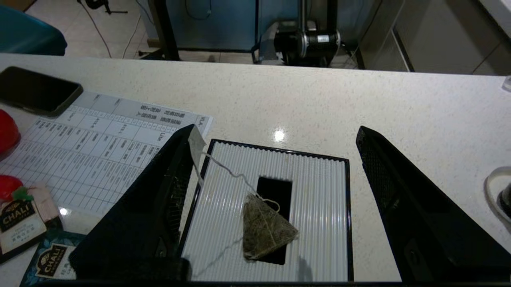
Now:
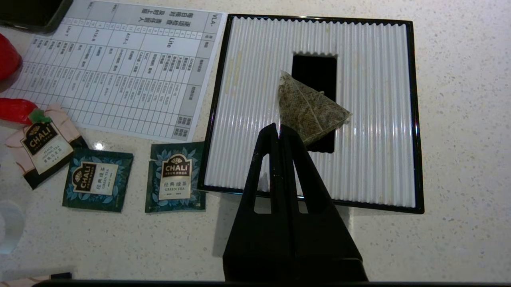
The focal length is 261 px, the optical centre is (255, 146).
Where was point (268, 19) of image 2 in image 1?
[242, 146]
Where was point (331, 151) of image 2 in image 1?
[282, 263]
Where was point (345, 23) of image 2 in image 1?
[300, 155]
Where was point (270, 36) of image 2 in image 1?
[242, 160]
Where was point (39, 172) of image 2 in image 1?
[3, 251]
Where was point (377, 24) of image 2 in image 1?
[324, 159]
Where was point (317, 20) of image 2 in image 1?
[279, 150]
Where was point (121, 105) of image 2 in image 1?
[105, 189]
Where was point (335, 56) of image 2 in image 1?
[291, 181]
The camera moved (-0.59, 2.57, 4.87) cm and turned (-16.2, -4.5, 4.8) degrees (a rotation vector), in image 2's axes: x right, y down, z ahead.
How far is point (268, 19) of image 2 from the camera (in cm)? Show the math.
Same point in image 1: (242, 146)
Lens distortion: small
With the camera's turn undone = (242, 146) rotated by (16.2, 4.5, -4.8) degrees = (259, 71)
Parallax in y = 71 - 19 = 52 px
Pixels from centre = 71 - 146 = -75 px
Depth = (focal length * move down - pixels from centre * move ahead) / parallax = (261 * 2.57 - (-75) * 4.87) / 52 = (670.77 - (-365.25)) / 52 = 1036.02 / 52 = 19.9 cm
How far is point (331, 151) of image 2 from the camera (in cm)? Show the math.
Same point in image 1: (282, 263)
Lens distortion: small
With the camera's turn undone = (282, 263) rotated by (16.2, 4.5, -4.8) degrees = (306, 180)
Parallax in y = 180 - 151 = 29 px
Pixels from centre = 180 - 146 = 34 px
Depth = (focal length * move down - pixels from centre * move ahead) / parallax = (261 * 2.57 - 34 * 4.87) / 29 = (670.77 - 165.58) / 29 = 505.19 / 29 = 17.4 cm
